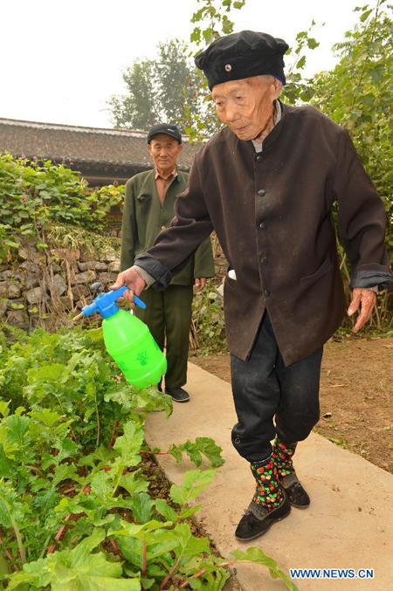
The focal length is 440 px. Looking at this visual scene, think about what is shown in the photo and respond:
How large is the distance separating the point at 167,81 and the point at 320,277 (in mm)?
40489

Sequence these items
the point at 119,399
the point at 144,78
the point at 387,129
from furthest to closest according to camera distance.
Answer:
the point at 144,78 → the point at 387,129 → the point at 119,399

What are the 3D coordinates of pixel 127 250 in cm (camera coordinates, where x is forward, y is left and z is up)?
(352, 56, 36)

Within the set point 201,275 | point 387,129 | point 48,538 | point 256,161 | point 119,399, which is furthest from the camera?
point 387,129

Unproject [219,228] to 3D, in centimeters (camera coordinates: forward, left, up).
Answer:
(192, -10, 30)

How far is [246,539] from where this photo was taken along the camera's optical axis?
171cm

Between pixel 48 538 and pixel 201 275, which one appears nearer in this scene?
pixel 48 538

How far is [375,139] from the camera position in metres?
5.20

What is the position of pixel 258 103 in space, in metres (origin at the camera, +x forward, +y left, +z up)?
(1.54, -0.22, 0.68)

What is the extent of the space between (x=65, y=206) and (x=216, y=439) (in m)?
4.00

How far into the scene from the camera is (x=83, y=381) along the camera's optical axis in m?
2.21

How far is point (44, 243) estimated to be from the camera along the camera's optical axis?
5.23 meters

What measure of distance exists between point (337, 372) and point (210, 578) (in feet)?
9.62

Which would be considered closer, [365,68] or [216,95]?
[216,95]

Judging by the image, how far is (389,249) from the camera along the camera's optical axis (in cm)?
544

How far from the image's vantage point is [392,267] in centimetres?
568

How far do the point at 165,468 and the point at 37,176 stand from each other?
171 inches

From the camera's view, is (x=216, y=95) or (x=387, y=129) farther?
(x=387, y=129)

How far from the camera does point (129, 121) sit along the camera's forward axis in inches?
1507

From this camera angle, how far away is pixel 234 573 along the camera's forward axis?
1548 mm

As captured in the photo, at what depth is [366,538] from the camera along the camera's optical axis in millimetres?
1692

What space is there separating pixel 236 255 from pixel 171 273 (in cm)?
33

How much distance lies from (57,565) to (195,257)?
253 cm
